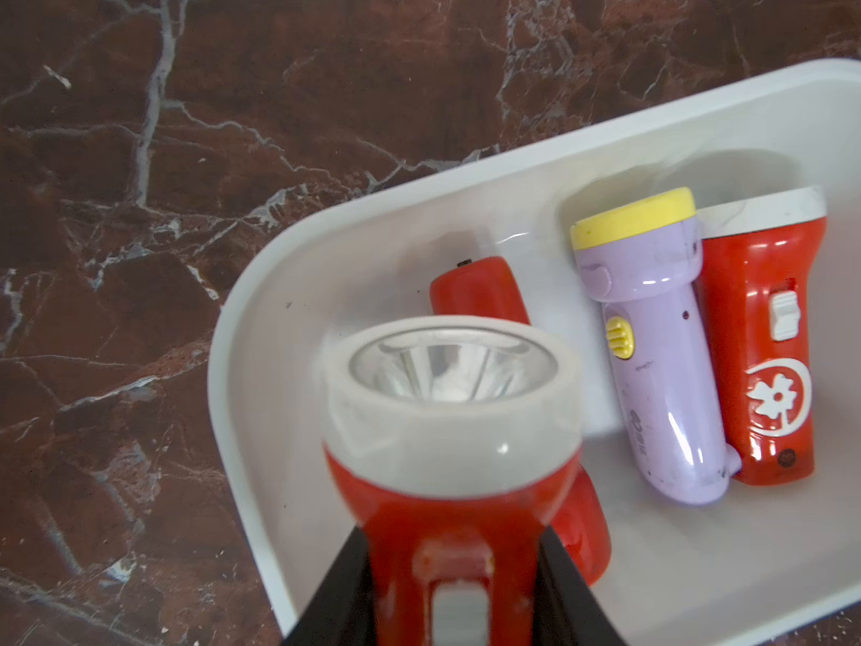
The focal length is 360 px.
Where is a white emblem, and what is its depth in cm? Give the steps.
Position in the image: (774, 394)
Endpoints: (778, 359), (778, 436)
Size in the image = 436 - 359 = 77 px
True size ≈ 3.1 cm
Distance = focal length · true size / size in the image = 360 · 3.1 / 77 = 14.5 cm
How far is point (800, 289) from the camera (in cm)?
14.1
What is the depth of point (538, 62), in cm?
16.6
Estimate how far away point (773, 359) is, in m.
0.15
